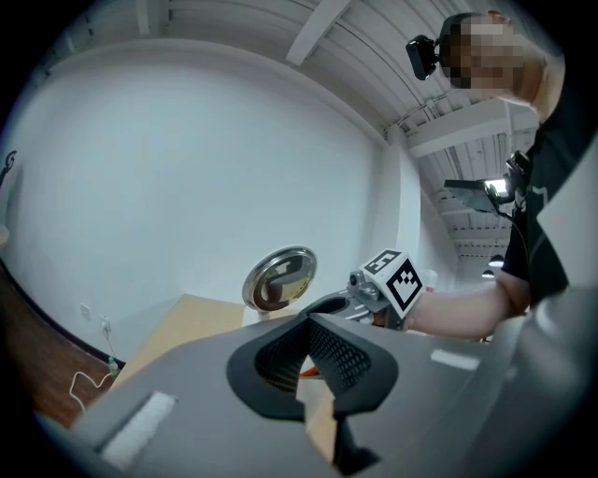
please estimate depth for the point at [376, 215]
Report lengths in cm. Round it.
approximately 124cm
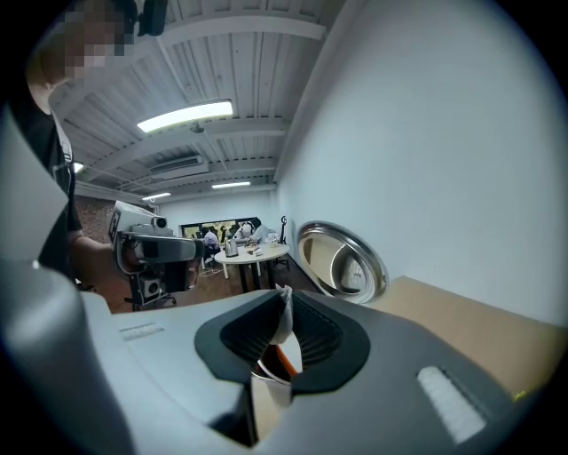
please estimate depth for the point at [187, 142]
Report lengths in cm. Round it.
approximately 176cm
